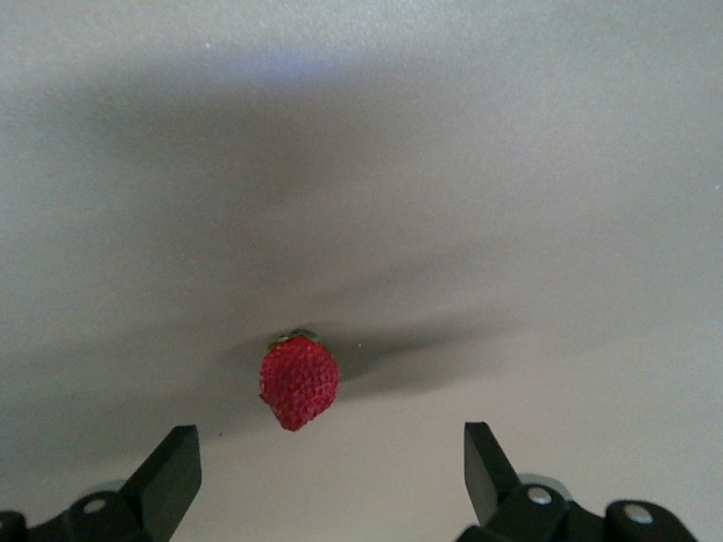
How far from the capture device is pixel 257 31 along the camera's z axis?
13.4cm

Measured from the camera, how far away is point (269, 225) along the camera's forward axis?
0.529ft

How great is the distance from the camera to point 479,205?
165 mm

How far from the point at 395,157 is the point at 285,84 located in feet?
0.140

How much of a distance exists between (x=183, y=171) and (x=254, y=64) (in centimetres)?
4.2

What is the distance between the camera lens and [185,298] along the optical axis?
6.74 inches

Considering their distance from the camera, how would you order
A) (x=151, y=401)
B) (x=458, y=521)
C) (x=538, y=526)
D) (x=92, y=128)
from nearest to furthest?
(x=538, y=526)
(x=92, y=128)
(x=151, y=401)
(x=458, y=521)

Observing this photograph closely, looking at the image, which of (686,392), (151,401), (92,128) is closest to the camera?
(92,128)

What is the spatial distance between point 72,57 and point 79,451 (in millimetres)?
165

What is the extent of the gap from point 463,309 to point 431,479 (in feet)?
0.330

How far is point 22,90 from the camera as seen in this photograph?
13.5cm

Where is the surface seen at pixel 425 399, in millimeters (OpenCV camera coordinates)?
(29, 58, 204)

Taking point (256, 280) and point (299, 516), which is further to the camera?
point (299, 516)

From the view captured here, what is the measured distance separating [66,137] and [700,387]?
0.286 metres

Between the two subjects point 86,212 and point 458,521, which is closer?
point 86,212

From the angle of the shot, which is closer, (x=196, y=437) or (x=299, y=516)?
(x=196, y=437)

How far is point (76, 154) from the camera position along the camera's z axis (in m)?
0.145

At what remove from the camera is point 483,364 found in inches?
7.80

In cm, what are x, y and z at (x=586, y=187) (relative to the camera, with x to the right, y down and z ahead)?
(8.3, -3.1, 16.5)

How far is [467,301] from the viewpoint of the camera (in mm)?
183

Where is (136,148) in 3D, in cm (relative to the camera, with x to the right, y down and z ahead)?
(-7.3, -4.0, 14.6)

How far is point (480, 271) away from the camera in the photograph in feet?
0.581
